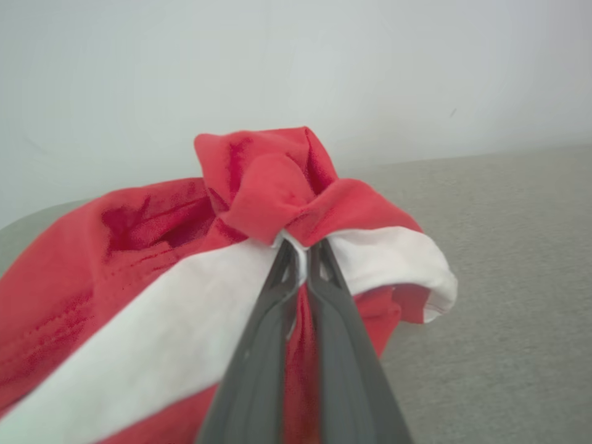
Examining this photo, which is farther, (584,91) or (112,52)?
(584,91)

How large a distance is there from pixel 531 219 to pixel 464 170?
10.9 centimetres

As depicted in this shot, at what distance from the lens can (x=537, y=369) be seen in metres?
0.166

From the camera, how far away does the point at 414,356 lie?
0.174m

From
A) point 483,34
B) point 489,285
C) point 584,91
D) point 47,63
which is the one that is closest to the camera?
point 489,285

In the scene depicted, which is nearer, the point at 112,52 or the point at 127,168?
the point at 112,52

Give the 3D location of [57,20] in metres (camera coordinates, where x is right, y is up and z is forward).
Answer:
(-0.260, 0.220, 0.318)

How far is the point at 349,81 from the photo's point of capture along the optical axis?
40.1 cm

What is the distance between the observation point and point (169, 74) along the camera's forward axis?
366 millimetres

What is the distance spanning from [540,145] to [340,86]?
1.242ft

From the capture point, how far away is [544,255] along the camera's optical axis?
236 mm

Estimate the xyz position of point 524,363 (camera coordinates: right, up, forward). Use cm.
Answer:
(13.8, -8.5, 16.9)

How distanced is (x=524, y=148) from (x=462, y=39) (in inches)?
9.26

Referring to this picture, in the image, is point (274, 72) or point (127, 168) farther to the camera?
point (127, 168)

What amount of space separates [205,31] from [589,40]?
1.747ft

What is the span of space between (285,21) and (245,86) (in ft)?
0.286

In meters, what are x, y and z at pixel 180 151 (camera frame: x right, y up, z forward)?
(-0.161, 0.099, 0.422)

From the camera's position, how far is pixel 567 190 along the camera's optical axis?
323 mm

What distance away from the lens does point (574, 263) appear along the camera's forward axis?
22.8cm

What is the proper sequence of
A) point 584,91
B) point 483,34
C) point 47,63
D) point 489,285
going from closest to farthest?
point 489,285
point 47,63
point 483,34
point 584,91

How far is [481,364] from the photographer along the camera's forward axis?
0.554ft

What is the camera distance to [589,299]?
20.2 cm

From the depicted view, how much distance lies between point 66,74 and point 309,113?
299 millimetres
